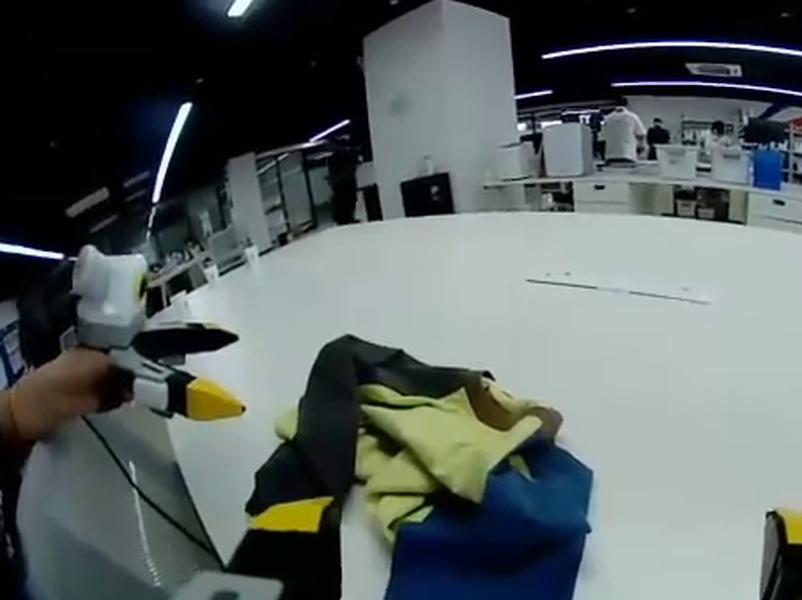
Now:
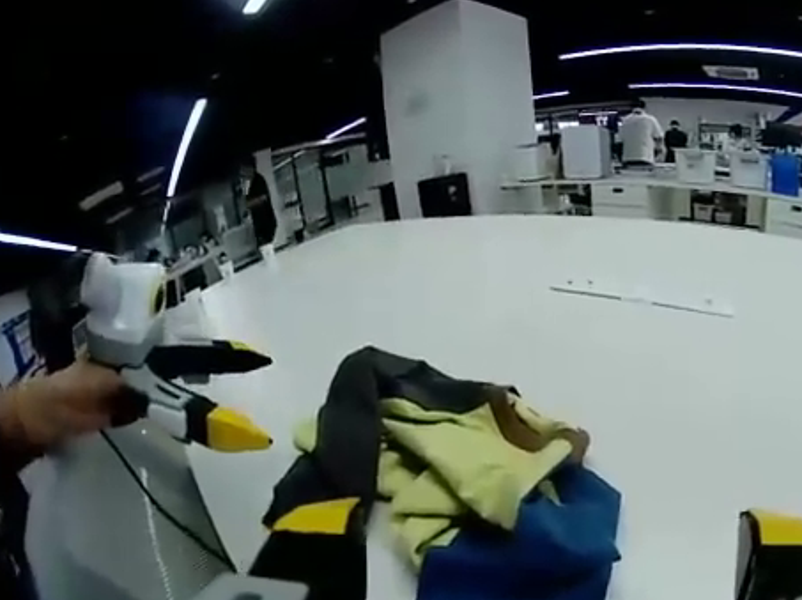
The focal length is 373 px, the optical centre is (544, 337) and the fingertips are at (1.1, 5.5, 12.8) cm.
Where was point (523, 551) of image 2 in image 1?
[492, 524]
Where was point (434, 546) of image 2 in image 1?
[408, 522]
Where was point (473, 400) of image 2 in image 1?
[449, 386]
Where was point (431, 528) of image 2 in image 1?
[405, 505]
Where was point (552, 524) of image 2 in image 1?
[523, 499]
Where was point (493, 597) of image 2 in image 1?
[465, 572]
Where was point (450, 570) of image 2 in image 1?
[423, 546]
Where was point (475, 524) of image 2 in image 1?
[447, 500]
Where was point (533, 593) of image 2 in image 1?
[503, 567]
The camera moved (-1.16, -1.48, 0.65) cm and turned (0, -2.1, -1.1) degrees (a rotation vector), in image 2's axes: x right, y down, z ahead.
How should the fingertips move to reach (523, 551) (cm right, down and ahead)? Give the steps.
Same point in image 1: (492, 524)
Lens distortion: too large to triangulate
Depth by eye ≈ 18.0 cm
Right of the camera ≈ -1.2 cm
Down from the camera ≈ 11.7 cm
From the fingertips = (right, down, depth) − fingertips = (-1.2, 11.7, 18.0) − (1.1, 5.5, 12.8) = (-2.3, 6.2, 5.2) cm
If I closed now, would that point be between the fingertips? no
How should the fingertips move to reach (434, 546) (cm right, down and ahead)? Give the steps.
Same point in image 1: (408, 522)
Lens distortion: too large to triangulate
Depth by eye ≈ 18.9 cm
Right of the camera ≈ -6.5 cm
Down from the camera ≈ 12.3 cm
From the fingertips = (right, down, depth) − fingertips = (-6.5, 12.3, 18.9) − (1.1, 5.5, 12.8) = (-7.6, 6.8, 6.1) cm
If I closed now, would that point be between the fingertips? no
